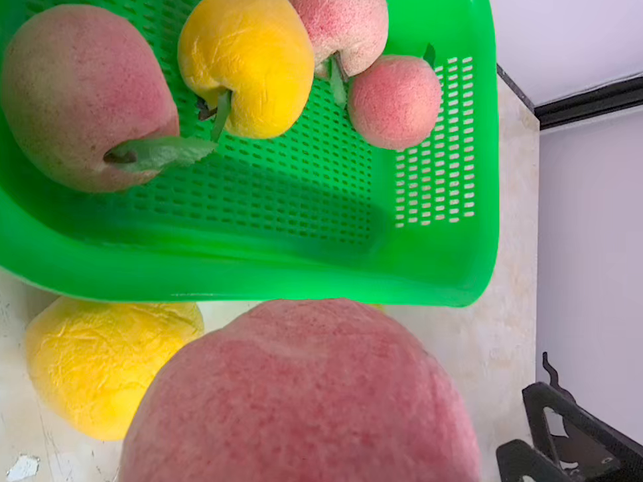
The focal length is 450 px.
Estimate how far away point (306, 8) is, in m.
0.286
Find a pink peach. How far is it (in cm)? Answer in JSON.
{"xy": [85, 95], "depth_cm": 17.0}
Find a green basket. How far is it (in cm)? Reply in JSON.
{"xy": [306, 214], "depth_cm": 34.5}
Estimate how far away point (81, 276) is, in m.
0.146
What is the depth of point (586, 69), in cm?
68.1
